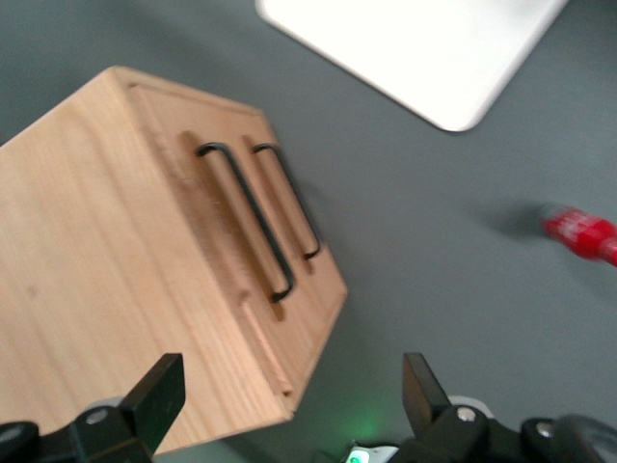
The sideways and vertical offset from the gripper's axis to the handle at (x=210, y=147) is 8.7cm to the left and 10.7cm up.
Before approaching the red bottle at (x=585, y=233), the arm must first move 33.4cm to the right and 1.4cm up.
The red bottle at (x=585, y=233) lies ahead of the gripper tips, along the gripper axis, by 29.1cm.
